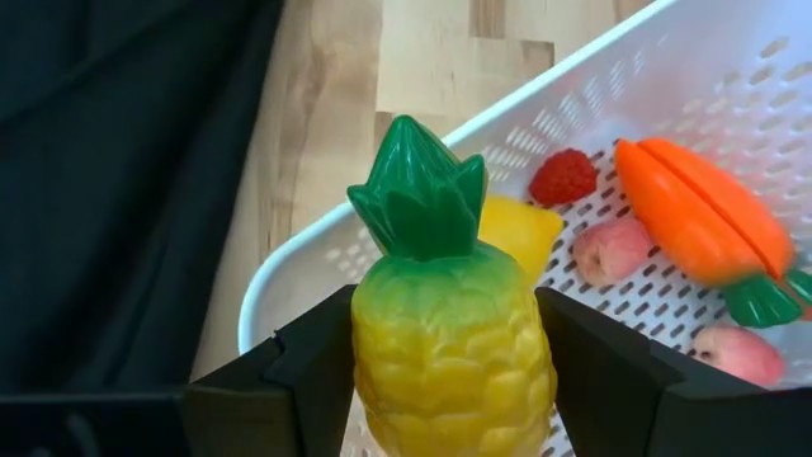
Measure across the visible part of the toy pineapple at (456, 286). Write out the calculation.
Actual size ≈ 3.9 cm
Opposite edges: (356, 291), (529, 283)
Apparent size = √((529 − 356)² + (291 − 283)²) = 173 px
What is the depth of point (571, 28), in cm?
21.6
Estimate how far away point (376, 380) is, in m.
0.08
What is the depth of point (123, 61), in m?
0.20
